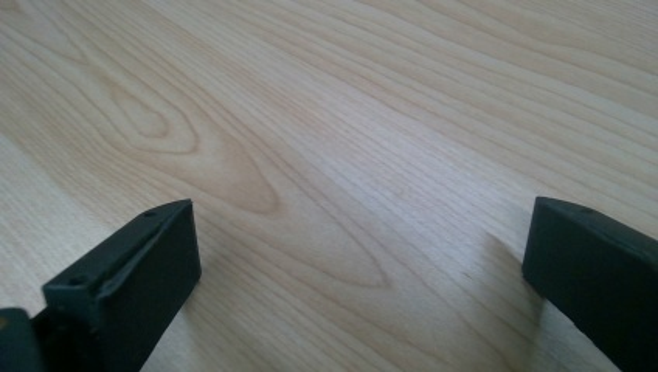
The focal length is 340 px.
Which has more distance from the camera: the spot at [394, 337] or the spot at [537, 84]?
The spot at [537, 84]
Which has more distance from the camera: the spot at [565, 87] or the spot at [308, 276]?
The spot at [565, 87]
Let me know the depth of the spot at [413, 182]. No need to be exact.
11 centimetres
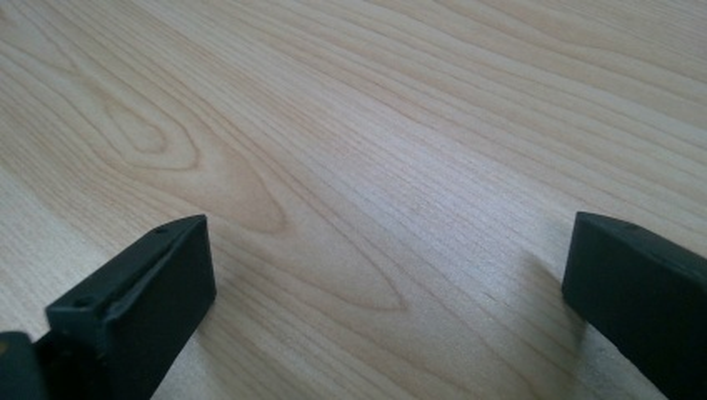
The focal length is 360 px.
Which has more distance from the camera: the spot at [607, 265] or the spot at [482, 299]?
The spot at [482, 299]
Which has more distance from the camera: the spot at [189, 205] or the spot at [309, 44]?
The spot at [309, 44]
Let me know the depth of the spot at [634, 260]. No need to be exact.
7 centimetres
